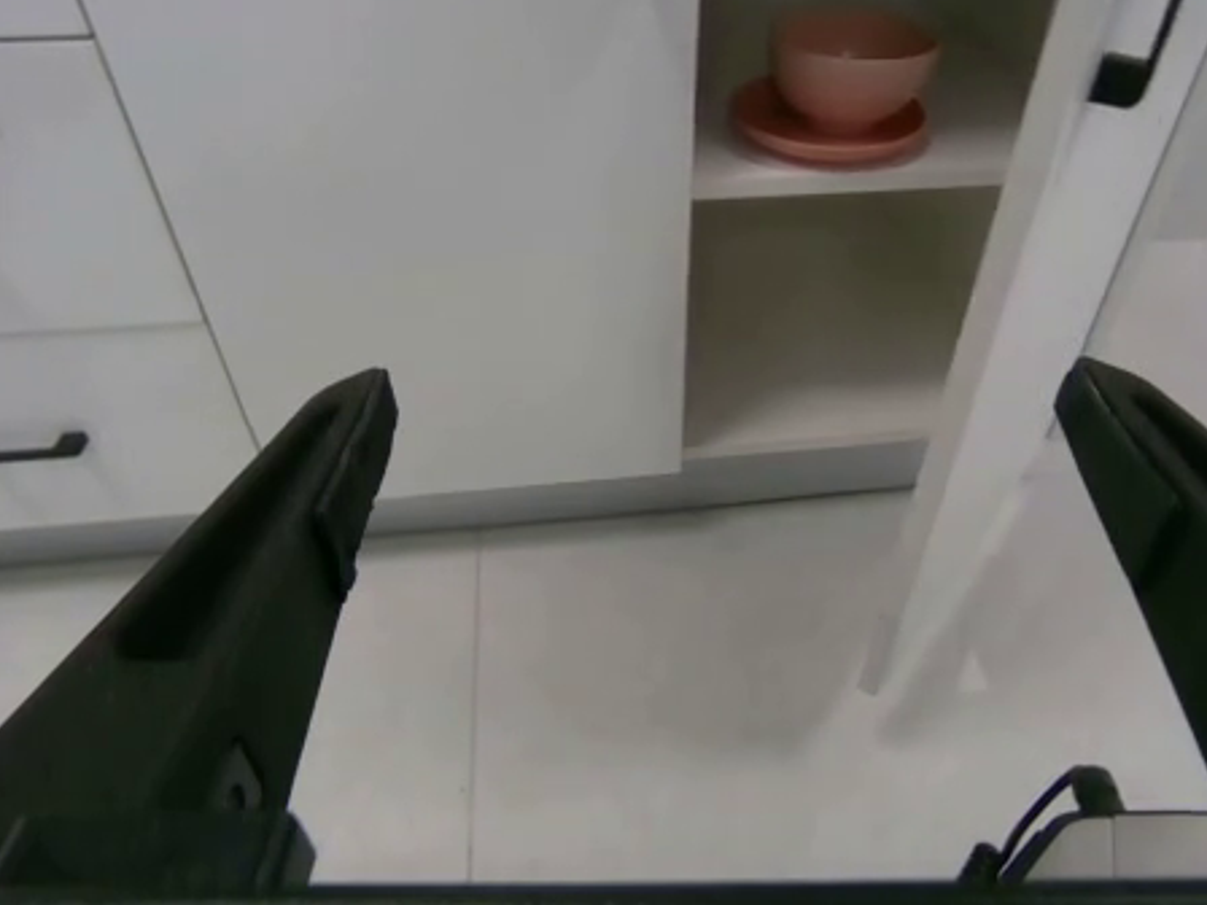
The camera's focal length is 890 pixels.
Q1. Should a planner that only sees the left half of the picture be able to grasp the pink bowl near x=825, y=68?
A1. No

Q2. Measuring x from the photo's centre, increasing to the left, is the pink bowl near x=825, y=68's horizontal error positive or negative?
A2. Negative

